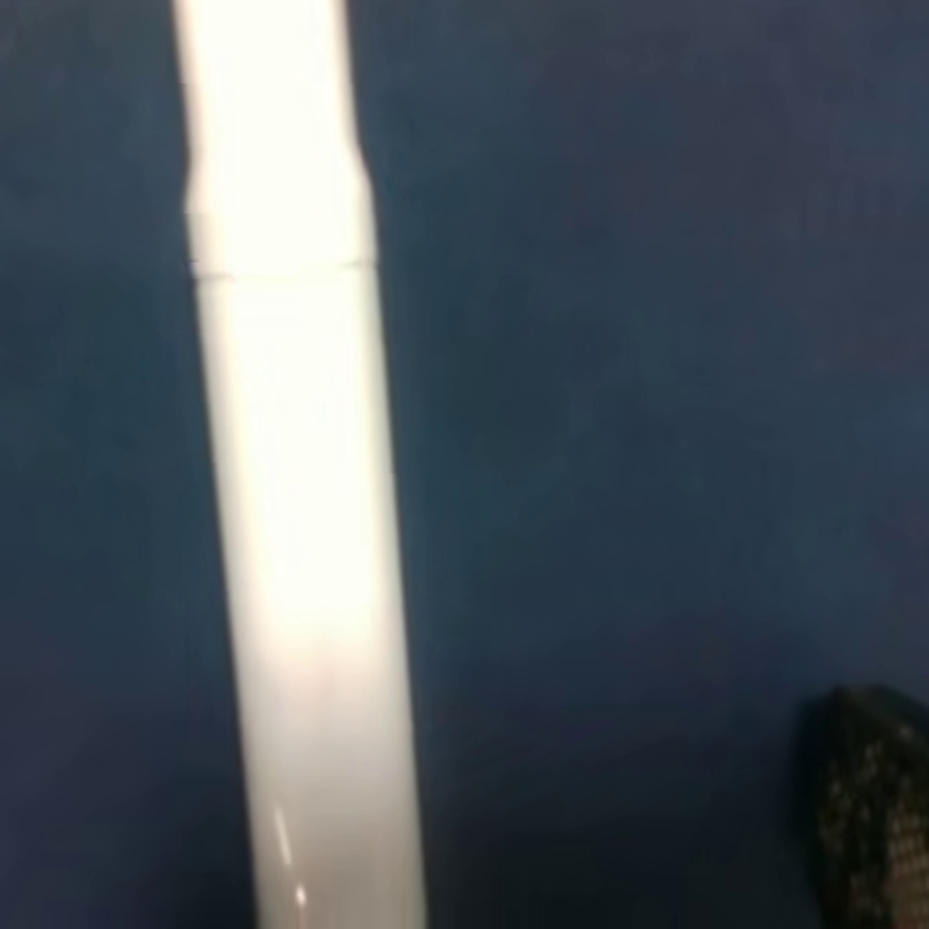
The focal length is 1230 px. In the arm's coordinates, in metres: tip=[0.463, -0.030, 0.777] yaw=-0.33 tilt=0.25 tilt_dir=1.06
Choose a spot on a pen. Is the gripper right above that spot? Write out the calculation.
Pen: at (287, 462)
Where the gripper would land: (326, 750)
Offset right in the picture ≈ -0.004 m
Offset up in the picture ≈ 0.029 m
Picture right, in the arm's axes = (cos(yaw), sin(yaw)) = (cos(-0.33), sin(-0.33)) = (0.946, -0.324)
Picture up, in the arm's axes = (-sin(yaw), cos(yaw)) = (0.324, 0.946)
Move = offset right × picture right + offset up × picture up = -0.004 × (0.946, -0.324) + 0.029 × (0.324, 0.946) = (0.006, 0.029) m
Target = tip + move = (0.463, -0.030) + (0.006, 0.029) = (0.469, -0.001) m
Distance to move = √(0.006² + 0.029²) = 0.030 m
Lined up (within 0.02 m)? 0.030 ≥ 0.02, so no
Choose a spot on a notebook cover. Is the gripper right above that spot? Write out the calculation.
Notebook cover: at (643, 360)
Where the gripper would land: (326, 750)
Offset right in the picture ≈ 0.033 m
Offset up in the picture ≈ 0.038 m
Picture right, in the arm's axes = (cos(yaw), sin(yaw)) = (cos(-0.33), sin(-0.33)) = (0.946, -0.324)
Picture up, in the arm's axes = (-sin(yaw), cos(yaw)) = (0.324, 0.946)
Move = offset right × picture right + offset up × picture up = 0.033 × (0.946, -0.324) + 0.038 × (0.324, 0.946) = (0.044, 0.025) m
Target = tip + move = (0.463, -0.030) + (0.044, 0.025) = (0.507, -0.005) m
Distance to move = √(0.044² + 0.025²) = 0.051 m
Lined up (within 0.02 m)? 0.051 ≥ 0.02, so no
